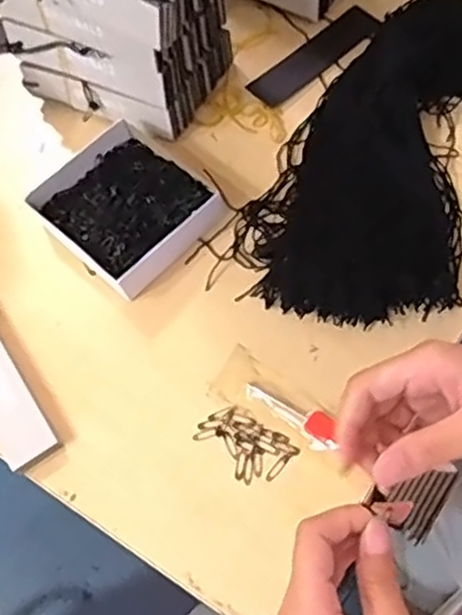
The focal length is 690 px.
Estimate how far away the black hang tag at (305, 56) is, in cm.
55.8
